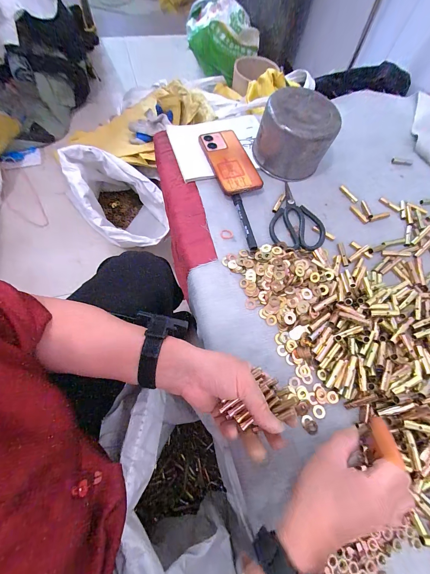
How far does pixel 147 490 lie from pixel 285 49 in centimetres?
183.2

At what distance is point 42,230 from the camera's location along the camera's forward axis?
0.861 m

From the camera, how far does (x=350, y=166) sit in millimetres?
494

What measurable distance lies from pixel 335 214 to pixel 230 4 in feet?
3.647

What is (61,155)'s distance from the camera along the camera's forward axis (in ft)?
1.988

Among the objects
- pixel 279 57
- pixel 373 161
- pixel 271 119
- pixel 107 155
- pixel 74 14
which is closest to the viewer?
pixel 271 119

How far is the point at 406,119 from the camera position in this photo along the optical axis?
551 mm

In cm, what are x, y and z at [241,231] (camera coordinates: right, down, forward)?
(4.5, -9.4, 43.0)

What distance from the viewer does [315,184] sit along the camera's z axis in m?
0.480

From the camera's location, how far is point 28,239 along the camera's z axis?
845mm

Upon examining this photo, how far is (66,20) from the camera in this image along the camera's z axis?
29.17 inches

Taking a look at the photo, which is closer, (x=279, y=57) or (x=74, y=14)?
(x=74, y=14)

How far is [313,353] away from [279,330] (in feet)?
0.188

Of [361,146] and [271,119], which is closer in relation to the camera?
[271,119]

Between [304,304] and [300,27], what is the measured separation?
4.732 feet

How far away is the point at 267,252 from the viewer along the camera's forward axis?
417 millimetres

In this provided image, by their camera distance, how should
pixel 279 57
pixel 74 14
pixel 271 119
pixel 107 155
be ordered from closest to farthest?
pixel 271 119 < pixel 107 155 < pixel 74 14 < pixel 279 57

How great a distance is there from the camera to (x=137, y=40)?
41.55 inches

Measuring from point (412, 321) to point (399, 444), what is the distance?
0.175 meters

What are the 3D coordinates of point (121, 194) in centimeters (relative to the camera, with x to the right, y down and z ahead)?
(-33.4, -33.3, 90.2)

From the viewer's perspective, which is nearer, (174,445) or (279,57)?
(174,445)

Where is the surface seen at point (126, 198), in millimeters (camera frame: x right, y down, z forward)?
(-319, -319, 901)

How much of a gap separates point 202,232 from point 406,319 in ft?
1.137
